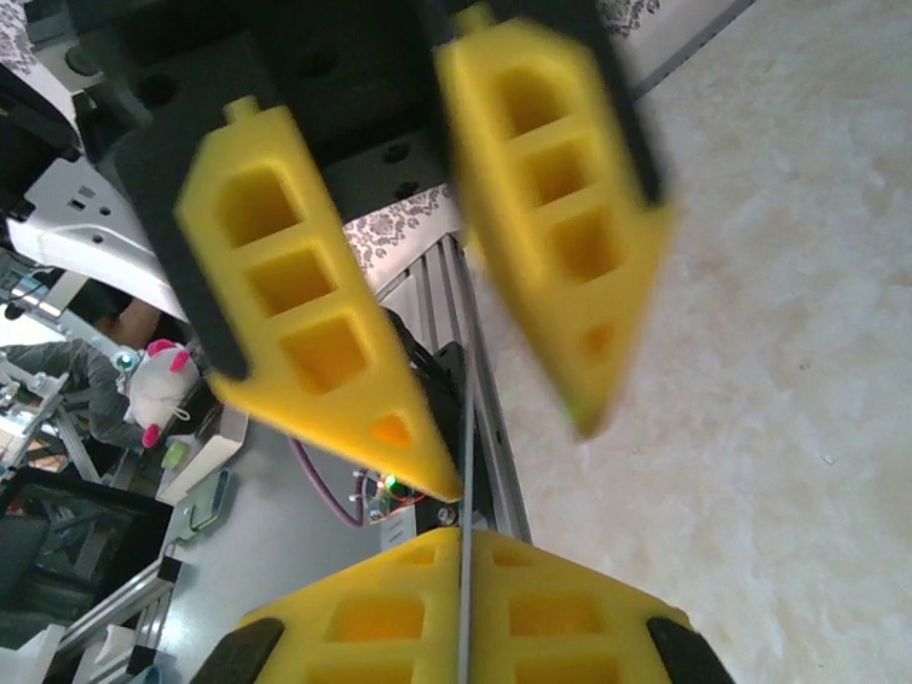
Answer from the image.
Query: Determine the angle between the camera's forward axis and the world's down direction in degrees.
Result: 59
